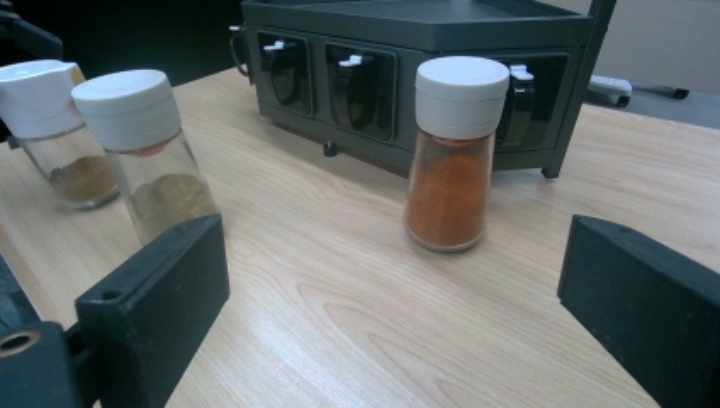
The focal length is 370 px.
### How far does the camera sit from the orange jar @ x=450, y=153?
24.9 centimeters

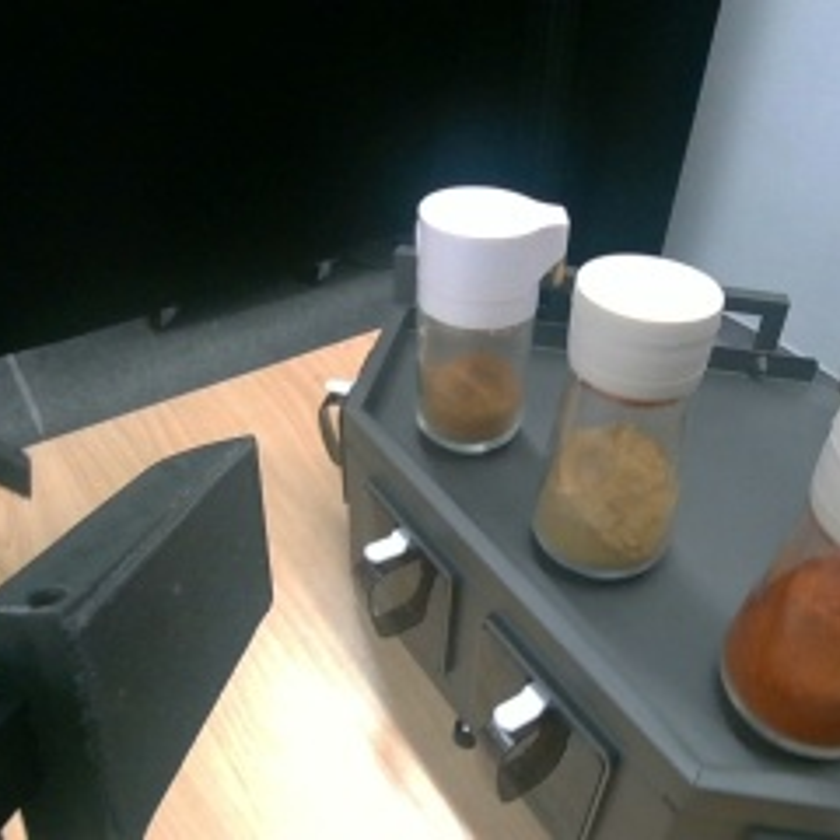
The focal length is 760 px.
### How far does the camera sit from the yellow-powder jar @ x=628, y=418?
30.2 centimeters

